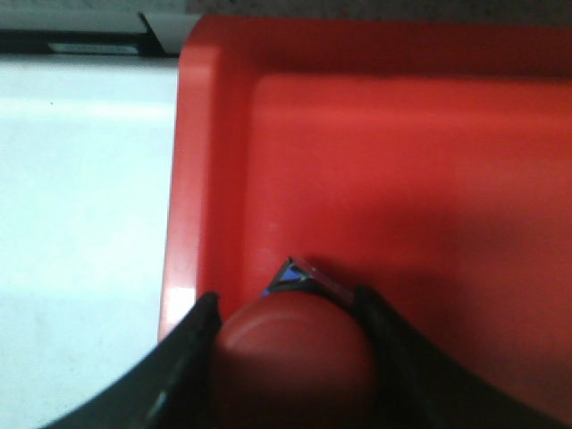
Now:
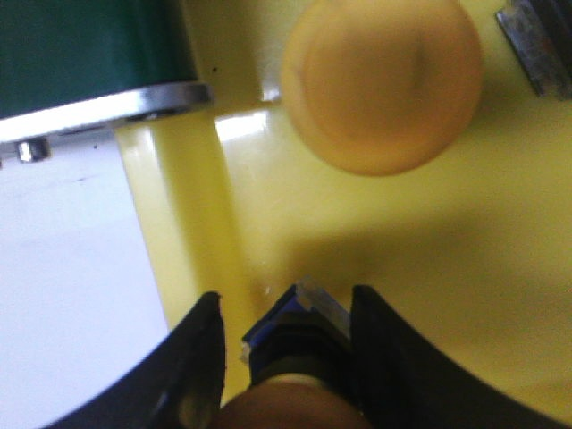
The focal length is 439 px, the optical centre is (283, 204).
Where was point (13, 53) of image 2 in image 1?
out of view
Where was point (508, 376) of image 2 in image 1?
out of view
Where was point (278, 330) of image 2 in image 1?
moved
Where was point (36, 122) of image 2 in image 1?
out of view
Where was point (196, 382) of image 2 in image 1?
on the gripper
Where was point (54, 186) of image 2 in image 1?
out of view
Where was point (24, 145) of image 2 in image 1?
out of view
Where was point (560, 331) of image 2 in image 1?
out of view
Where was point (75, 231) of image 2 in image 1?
out of view
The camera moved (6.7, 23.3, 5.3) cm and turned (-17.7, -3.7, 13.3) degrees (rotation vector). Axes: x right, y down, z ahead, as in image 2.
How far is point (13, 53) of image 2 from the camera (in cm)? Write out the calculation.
Same point in image 1: out of view, so can't triangulate
Depth by eye ≈ 9.9 cm
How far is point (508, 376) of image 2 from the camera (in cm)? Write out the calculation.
Same point in image 1: out of view, so can't triangulate
Depth by eye ≈ 17.6 cm
